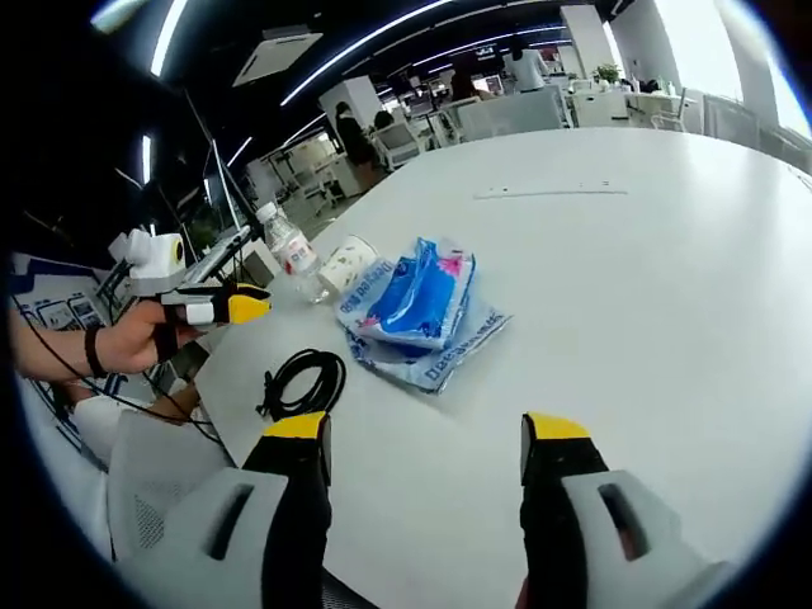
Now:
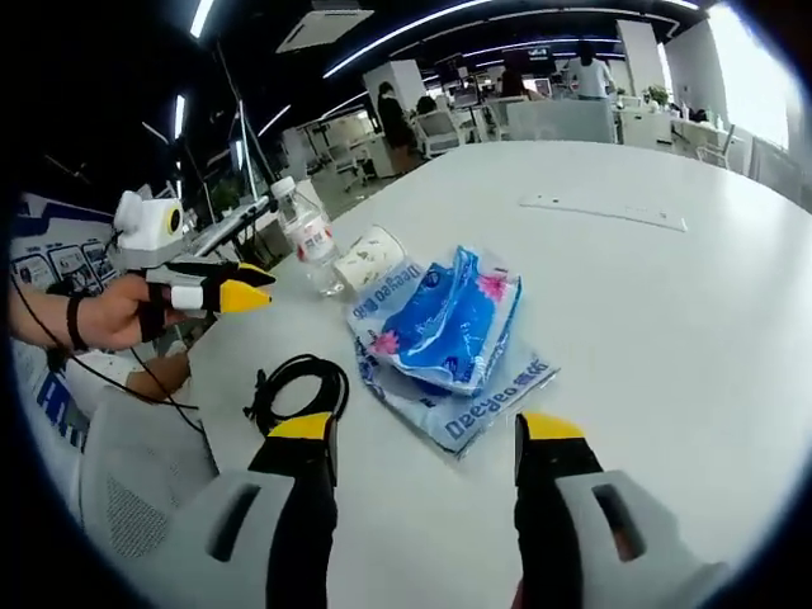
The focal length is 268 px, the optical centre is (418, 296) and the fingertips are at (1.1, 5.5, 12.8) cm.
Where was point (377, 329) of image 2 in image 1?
[362, 317]
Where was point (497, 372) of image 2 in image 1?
[462, 328]
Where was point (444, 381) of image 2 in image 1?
[419, 338]
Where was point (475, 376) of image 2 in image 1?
[444, 332]
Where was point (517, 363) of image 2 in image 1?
[478, 319]
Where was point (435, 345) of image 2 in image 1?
[409, 314]
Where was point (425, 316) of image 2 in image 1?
[399, 298]
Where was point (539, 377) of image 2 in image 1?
[497, 324]
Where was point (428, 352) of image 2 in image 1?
[404, 320]
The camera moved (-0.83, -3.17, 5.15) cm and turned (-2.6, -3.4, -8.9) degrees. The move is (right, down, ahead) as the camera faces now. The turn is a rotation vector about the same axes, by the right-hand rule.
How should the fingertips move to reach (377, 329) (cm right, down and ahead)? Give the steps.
In image 1: (362, 317)
Lens distortion: small
Corrected for the turn = (362, 317) rotated by (2.6, 3.4, 8.9) degrees = (377, 297)
Shift in y = 297 - 329 = -32 px
Pixels from centre = 297 - 296 = 1 px
Depth = (focal length · move down - pixels from centre · move ahead) / shift = (268 · (-3.17) - 1 · 5.15) / (-32) = (-849.56 - 5.15) / (-32) = -854.71 / (-32) = 26.7 cm
Right of the camera = (x - centre x) · depth / focal length = (377 - 418) · 26.7 / 268 = -4.1 cm
Down from the camera = (y - centre y) · depth / focal length = (329 - 296) · 26.7 / 268 = 3.3 cm
Offset = (right, down, depth) - fingertips = (-4.1, 3.3, 26.7) - (1.1, 5.5, 12.8) = (-5.2, -2.2, 13.9) cm
Would closing now pinch that exact spot? no
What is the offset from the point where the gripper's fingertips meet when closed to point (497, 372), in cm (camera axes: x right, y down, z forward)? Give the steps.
In image 1: (462, 328)
Lens distortion: too large to triangulate
Estimated depth ≈ 19.0 cm
Right of the camera ≈ 6.0 cm
Down from the camera ≈ 5.7 cm
Offset = (right, down, depth) - fingertips = (6.0, 5.7, 19.0) - (1.1, 5.5, 12.8) = (4.9, 0.2, 6.2) cm
Would closing now pinch that exact spot? no
